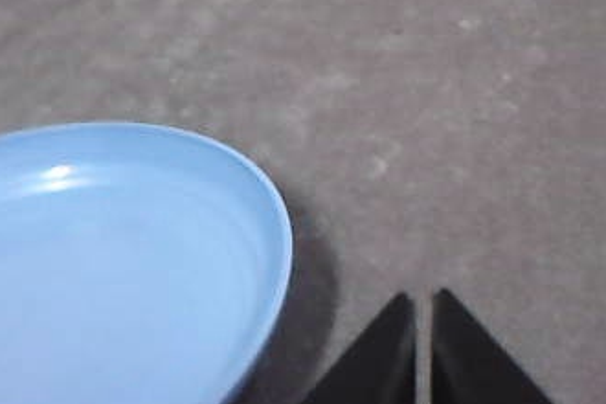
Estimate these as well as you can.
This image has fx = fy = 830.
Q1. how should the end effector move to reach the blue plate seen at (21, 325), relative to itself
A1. It needs 13.9 cm left, 10.0 cm down and 14.1 cm forward.

